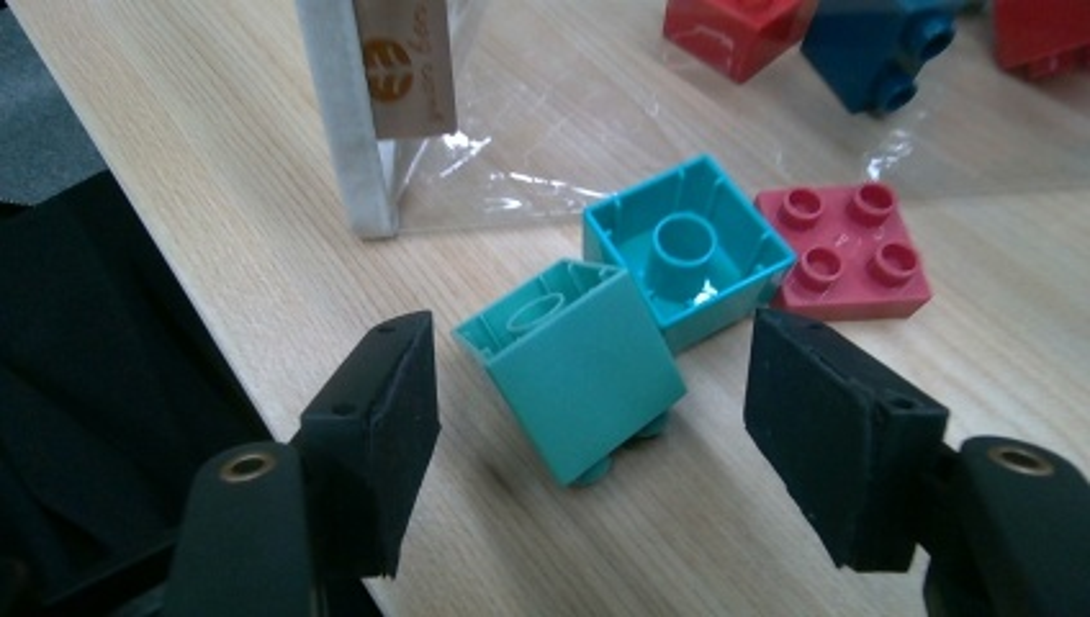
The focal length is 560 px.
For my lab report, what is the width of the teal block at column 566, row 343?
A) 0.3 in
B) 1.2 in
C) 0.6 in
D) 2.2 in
B) 1.2 in
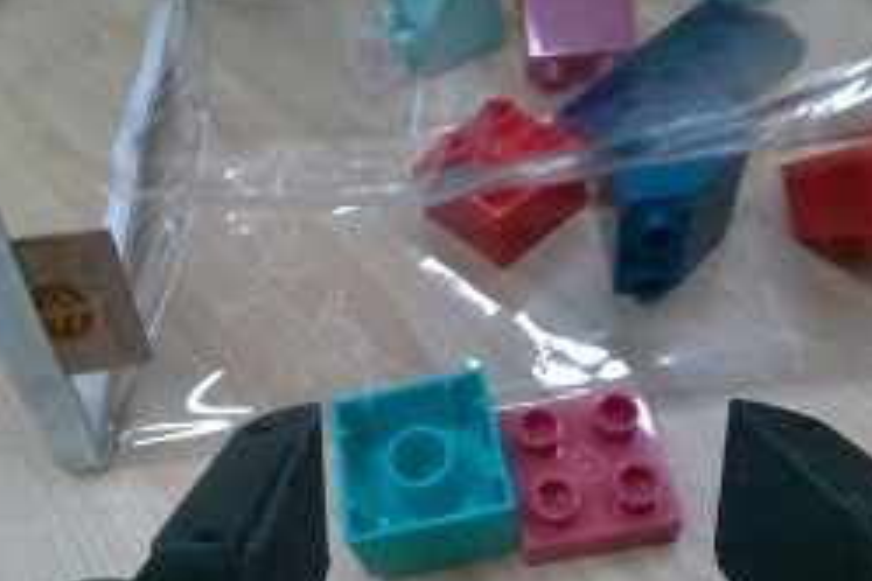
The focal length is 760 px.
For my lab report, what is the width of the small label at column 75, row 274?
0.7 in
